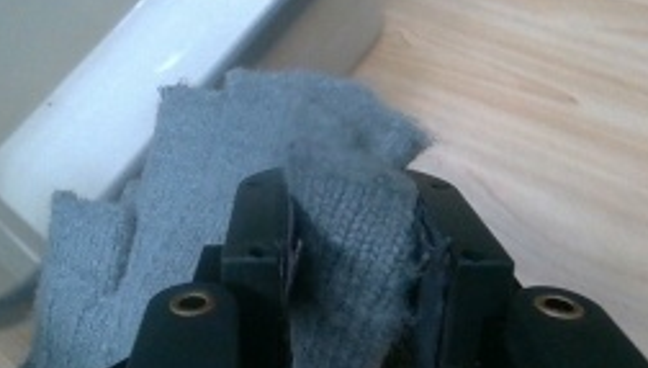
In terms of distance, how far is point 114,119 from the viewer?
1.108ft

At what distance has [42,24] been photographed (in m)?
0.339

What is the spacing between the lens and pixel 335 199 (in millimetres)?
96

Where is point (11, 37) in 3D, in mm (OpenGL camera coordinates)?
(-189, 89, -327)

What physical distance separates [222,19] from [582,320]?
0.329 meters

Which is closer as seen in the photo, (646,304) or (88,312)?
(88,312)

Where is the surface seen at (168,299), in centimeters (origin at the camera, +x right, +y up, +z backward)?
(-2.0, -1.5, -7.1)

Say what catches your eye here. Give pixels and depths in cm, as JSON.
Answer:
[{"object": "grey knitted glove", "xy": [322, 142], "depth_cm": 11.4}]

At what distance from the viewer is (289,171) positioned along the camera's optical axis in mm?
108

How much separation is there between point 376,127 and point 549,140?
0.179 meters

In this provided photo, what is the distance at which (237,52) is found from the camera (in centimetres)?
22.1

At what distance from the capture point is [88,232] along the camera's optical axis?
13.4cm

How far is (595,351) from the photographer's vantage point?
0.064 m

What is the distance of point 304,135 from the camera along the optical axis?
0.118 metres

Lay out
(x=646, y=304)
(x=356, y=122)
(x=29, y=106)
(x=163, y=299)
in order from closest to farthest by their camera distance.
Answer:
1. (x=163, y=299)
2. (x=356, y=122)
3. (x=646, y=304)
4. (x=29, y=106)

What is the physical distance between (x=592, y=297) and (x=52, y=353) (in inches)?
7.91

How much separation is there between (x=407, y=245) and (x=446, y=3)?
0.875 feet

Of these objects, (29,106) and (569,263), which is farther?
(29,106)
